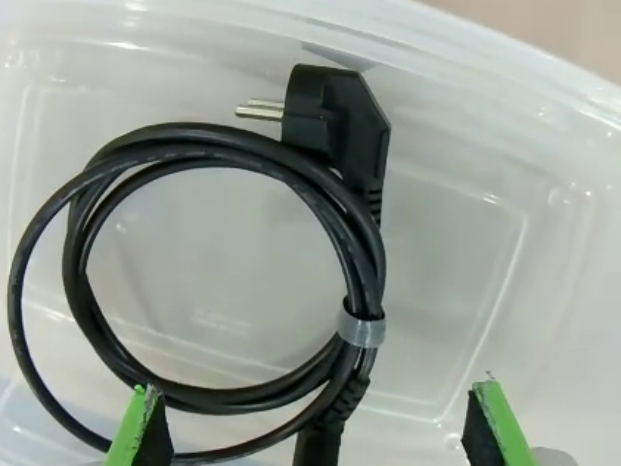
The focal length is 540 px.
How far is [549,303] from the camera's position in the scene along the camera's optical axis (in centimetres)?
24.1

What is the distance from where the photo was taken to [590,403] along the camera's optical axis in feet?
0.840

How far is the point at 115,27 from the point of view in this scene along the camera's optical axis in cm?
21.5

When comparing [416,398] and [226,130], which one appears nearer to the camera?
[226,130]

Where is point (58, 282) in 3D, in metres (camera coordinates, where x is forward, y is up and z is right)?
(0.253, -0.024, -0.130)

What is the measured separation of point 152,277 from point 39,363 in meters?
0.087

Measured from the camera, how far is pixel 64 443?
0.719ft

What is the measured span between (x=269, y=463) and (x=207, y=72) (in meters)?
0.185

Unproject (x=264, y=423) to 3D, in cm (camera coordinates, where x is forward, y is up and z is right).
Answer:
(26.1, -9.7, -2.4)

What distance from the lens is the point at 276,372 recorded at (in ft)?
0.854

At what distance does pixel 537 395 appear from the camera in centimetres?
25.6

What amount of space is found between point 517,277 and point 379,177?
0.304 ft

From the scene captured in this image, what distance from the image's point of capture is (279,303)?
249 millimetres

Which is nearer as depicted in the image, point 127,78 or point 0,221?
point 127,78

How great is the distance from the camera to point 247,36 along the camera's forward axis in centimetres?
21.6

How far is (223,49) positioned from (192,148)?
0.193ft

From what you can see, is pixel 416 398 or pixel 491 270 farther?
pixel 416 398
